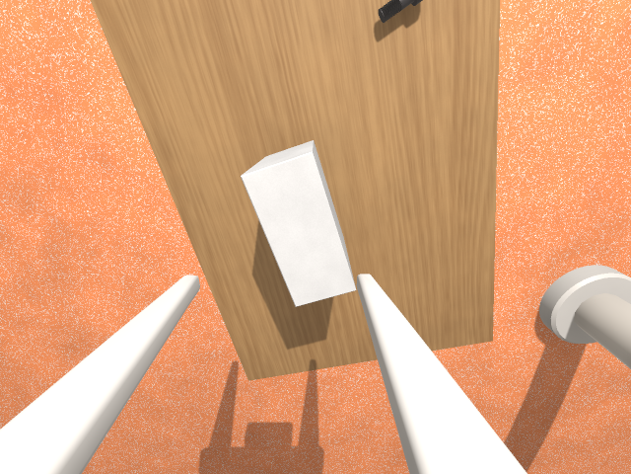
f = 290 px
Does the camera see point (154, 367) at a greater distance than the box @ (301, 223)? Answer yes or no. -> yes
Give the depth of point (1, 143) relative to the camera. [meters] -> 0.26 meters
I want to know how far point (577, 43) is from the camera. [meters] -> 0.23 meters
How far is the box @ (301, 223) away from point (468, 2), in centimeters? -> 21 centimeters
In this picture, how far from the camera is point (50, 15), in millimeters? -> 221 millimeters
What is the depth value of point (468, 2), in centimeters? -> 22 centimeters
